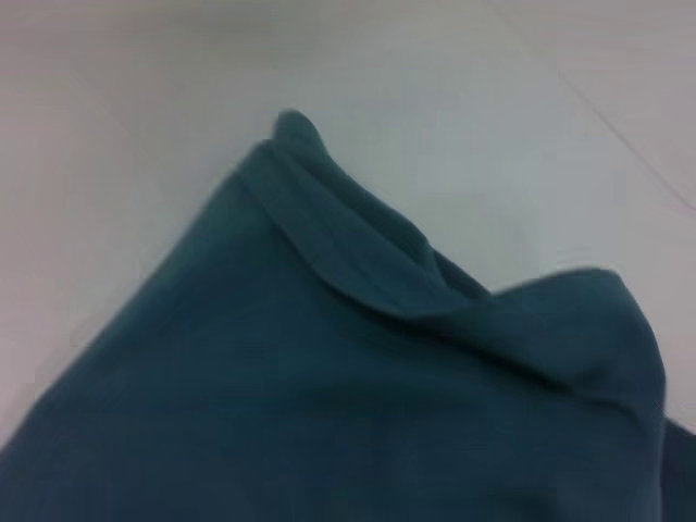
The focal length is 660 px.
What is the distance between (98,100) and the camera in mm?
321

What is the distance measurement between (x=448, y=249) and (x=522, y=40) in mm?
176

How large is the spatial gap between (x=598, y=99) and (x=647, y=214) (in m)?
0.086

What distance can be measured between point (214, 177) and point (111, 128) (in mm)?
53

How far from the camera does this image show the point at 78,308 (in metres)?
0.278

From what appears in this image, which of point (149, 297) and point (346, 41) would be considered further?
point (346, 41)

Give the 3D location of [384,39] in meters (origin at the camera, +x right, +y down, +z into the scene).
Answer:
(0.018, -0.134, 0.398)

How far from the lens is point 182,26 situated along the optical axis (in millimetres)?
356

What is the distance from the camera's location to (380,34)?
39.8 centimetres

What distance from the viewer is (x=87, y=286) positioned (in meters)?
0.283

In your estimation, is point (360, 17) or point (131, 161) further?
point (360, 17)

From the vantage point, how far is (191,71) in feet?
1.133

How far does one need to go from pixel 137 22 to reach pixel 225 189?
109 millimetres

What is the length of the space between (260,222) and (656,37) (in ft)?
1.128

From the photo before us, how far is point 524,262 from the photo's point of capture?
356mm

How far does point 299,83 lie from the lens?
0.364m

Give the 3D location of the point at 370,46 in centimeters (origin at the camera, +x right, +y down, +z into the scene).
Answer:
(0.9, -12.8, 39.2)

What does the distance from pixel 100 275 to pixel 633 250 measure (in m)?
0.288

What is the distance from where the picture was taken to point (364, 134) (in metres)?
0.362

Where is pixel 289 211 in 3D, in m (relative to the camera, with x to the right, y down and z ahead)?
(-0.031, -0.024, 0.317)

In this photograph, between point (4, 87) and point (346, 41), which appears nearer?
point (4, 87)
